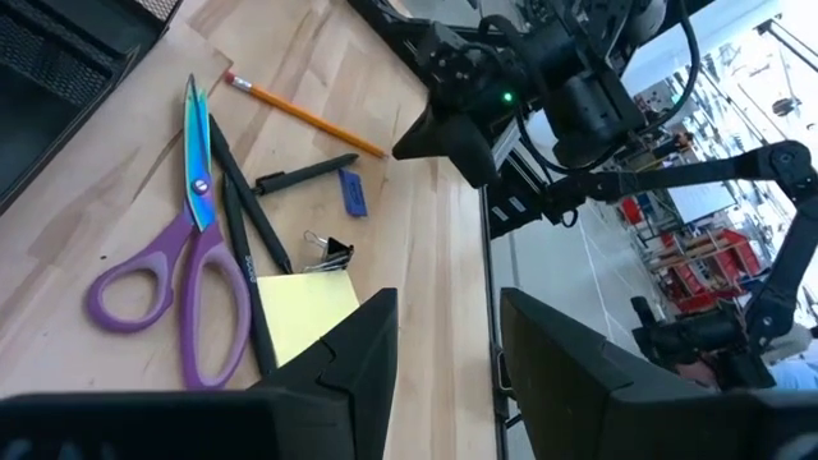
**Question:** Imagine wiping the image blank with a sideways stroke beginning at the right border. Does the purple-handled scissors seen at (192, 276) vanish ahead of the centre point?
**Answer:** no

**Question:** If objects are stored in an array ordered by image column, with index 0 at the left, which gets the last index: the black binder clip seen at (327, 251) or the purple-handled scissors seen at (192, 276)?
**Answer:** the black binder clip

